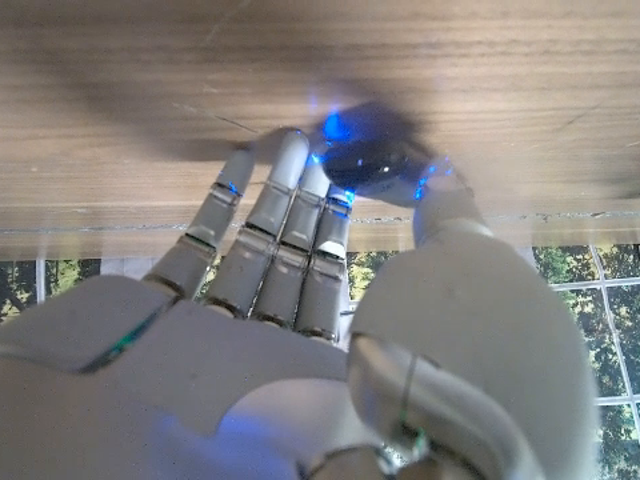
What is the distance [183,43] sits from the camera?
3.67 inches

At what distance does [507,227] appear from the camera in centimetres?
38.4

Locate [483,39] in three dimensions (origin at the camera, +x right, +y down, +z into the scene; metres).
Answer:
(0.051, -0.058, 0.097)

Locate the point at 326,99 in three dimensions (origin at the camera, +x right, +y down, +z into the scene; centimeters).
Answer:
(0.2, -5.2, 12.2)

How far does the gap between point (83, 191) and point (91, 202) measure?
1.09 inches

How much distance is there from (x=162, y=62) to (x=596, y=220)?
0.468 metres

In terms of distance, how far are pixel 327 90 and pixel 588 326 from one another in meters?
0.705

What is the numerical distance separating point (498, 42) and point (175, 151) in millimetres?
148

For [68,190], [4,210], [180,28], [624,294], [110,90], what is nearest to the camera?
[180,28]

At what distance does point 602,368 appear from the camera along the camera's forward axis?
549mm

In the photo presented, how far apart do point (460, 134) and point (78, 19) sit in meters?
0.154

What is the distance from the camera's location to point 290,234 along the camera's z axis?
0.120 m

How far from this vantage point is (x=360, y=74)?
110 mm

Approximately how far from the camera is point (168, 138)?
0.478 feet

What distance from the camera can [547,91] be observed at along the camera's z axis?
0.123 m

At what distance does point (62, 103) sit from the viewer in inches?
4.65

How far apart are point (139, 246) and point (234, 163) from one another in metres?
0.371

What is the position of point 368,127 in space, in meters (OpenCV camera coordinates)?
(0.022, -0.048, 0.139)

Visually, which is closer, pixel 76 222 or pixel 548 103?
pixel 548 103

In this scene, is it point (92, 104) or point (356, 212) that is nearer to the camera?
point (92, 104)

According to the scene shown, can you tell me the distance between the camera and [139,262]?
0.562 meters

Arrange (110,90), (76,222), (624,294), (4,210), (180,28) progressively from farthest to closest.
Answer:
(624,294), (76,222), (4,210), (110,90), (180,28)

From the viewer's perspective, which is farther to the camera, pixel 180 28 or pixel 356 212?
pixel 356 212
